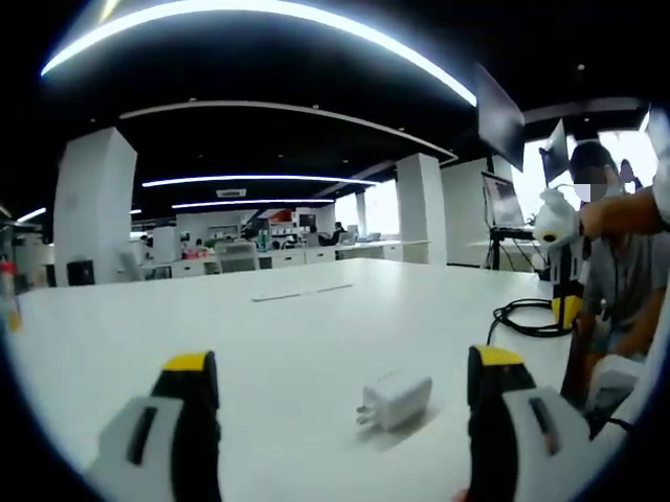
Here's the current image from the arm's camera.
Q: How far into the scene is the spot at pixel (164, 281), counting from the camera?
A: 0.798 m
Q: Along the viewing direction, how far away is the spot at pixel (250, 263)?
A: 2.046 m
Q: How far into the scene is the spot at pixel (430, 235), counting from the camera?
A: 4.310 m
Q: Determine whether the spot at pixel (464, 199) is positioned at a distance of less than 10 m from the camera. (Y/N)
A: Y
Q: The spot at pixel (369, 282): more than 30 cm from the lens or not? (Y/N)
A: Y
